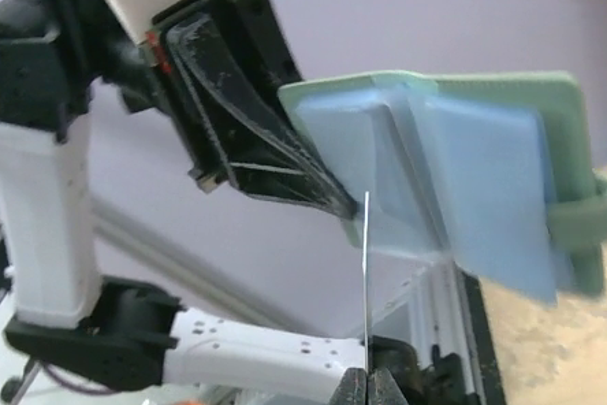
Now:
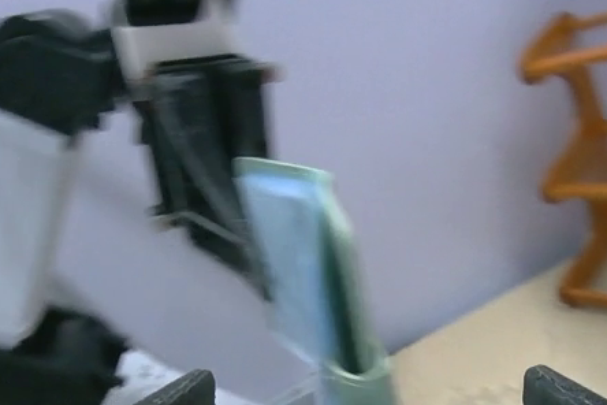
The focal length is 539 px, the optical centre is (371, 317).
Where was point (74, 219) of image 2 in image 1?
[142, 172]
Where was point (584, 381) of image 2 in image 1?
out of view
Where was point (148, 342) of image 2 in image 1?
[240, 276]
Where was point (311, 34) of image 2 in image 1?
out of view
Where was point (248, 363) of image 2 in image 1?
[338, 282]
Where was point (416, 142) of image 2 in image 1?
[466, 5]
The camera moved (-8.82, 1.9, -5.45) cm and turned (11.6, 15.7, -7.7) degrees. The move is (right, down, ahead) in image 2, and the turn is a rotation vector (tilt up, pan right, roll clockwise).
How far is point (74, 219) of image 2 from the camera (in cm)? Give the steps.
In image 1: (142, 172)
Lens distortion: small
With the camera's turn undone = (142, 172) rotated by (-11.6, -15.7, 7.7) degrees = (-27, 227)
Shift in x = -27 - 74 = -101 px
Pixels from centre = -27 - 371 = -398 px
Depth = (focal length * move right - pixels from centre * move ahead) / shift = (539 * (-8.82) - (-398) * (-5.45)) / (-101) = (-4753.98 - 2169.1) / (-101) = -6923.08 / (-101) = 68.5 cm
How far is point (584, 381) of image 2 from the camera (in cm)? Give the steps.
In image 1: out of view, so can't triangulate
Depth by eye ≈ 62.0 cm
